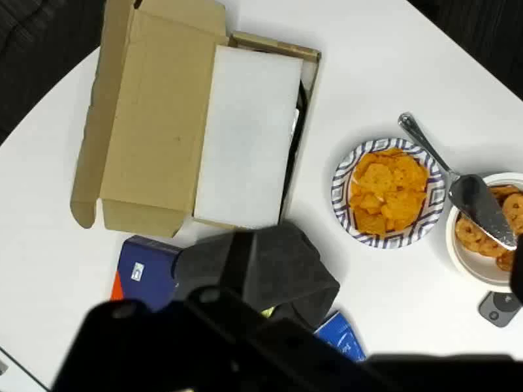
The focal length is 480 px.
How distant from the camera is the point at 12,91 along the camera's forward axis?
1495 millimetres

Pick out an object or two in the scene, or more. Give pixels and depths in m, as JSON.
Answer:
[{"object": "open cardboard box", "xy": [161, 115], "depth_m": 0.632}, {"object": "white bowl", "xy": [456, 244], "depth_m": 0.618}, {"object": "metal spatula", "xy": [476, 203], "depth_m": 0.577}, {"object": "dark cloth", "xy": [261, 272], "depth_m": 0.641}]

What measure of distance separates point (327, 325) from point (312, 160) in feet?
0.781

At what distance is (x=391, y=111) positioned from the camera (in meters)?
0.644

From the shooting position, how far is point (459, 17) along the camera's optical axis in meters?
1.336

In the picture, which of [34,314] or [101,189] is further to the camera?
[34,314]

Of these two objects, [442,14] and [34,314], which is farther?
[442,14]

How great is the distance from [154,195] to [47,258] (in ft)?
0.737

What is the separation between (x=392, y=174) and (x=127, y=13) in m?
0.399

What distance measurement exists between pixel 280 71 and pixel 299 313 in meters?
0.334

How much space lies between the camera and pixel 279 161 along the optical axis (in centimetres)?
63.6

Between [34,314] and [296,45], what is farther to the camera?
[34,314]

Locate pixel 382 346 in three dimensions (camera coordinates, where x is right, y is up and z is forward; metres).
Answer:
(0.173, -0.216, 0.678)

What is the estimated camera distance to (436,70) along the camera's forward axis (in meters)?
0.630

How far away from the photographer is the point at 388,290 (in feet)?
2.194

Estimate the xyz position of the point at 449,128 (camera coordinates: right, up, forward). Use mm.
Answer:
(254, 92, 633)

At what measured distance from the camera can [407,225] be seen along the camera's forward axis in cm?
64.5

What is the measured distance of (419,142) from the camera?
0.638 meters
